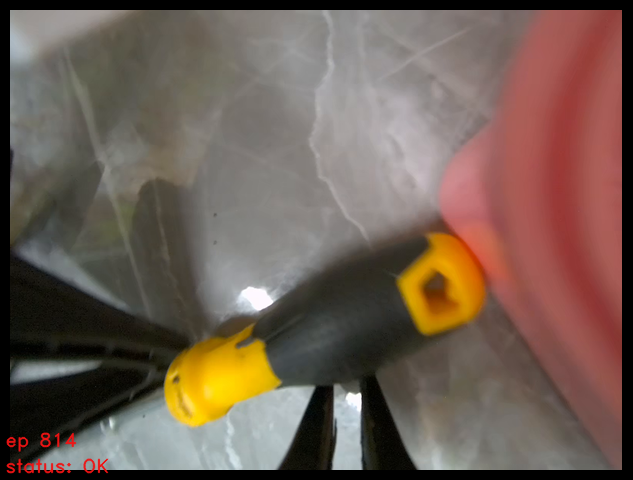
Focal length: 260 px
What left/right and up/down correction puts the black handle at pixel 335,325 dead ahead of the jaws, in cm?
left: 0.1 centimetres and up: 3.2 centimetres

